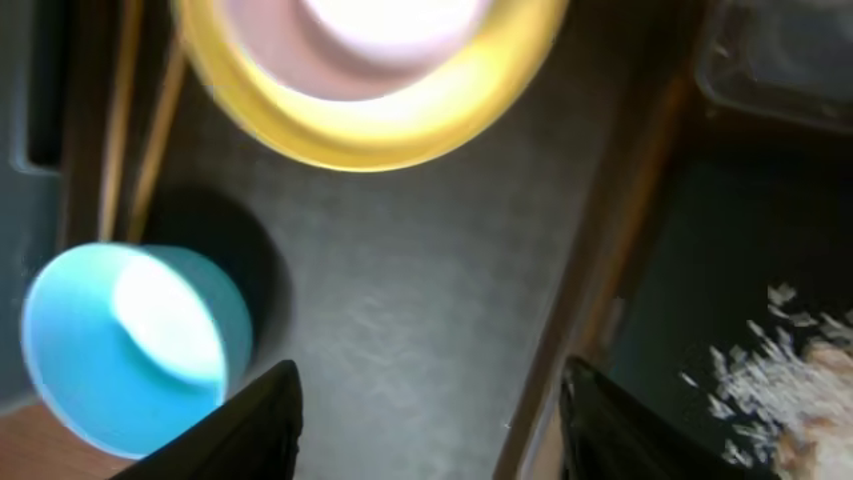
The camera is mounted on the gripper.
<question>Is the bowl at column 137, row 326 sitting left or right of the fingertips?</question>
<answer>Left.</answer>
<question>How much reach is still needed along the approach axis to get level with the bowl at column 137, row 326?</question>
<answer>Approx. 0.151 m.</answer>
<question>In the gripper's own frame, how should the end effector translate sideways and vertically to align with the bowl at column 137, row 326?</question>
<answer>Left 0.181 m; down 0.093 m.</answer>
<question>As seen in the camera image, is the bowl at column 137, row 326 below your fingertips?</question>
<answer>No.</answer>
